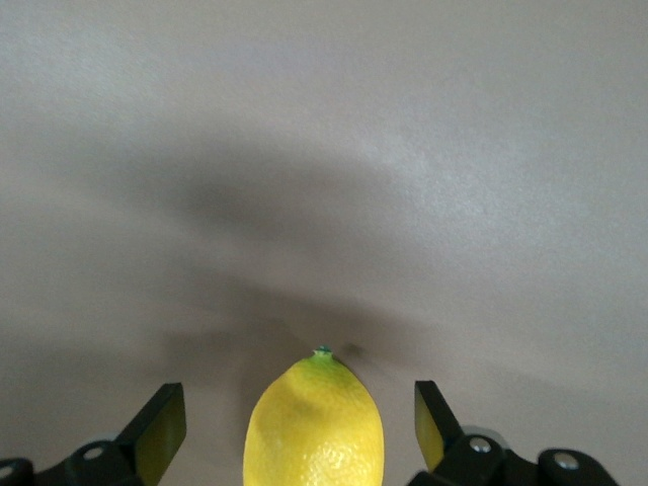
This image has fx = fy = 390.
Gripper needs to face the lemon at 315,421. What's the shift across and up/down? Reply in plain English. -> It needs 0.7 cm to the right and 0.2 cm down.
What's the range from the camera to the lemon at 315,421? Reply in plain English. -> Around 14.1 cm.
